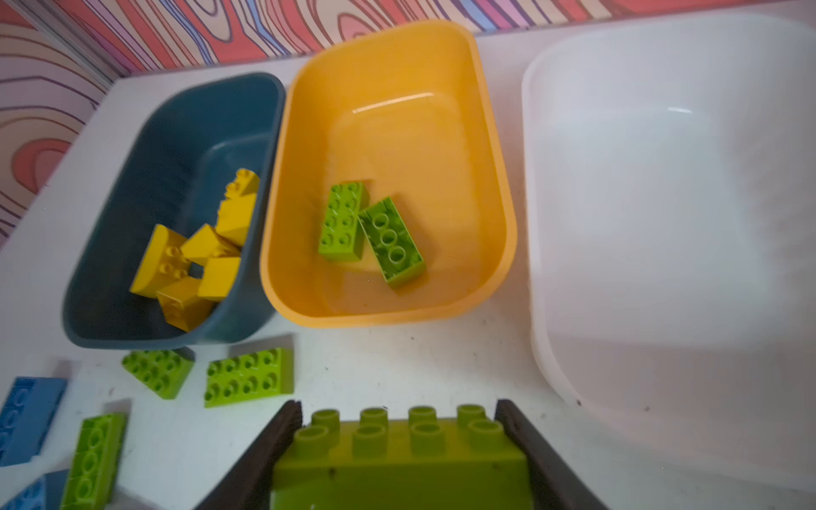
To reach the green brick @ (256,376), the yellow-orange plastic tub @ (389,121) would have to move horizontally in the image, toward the left.
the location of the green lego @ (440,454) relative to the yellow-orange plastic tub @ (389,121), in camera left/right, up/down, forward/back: 0.01 m right, 0.18 m down and 0.23 m back
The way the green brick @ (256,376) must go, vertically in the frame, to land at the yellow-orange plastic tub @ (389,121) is up.
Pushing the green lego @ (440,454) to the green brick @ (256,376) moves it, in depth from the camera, farther
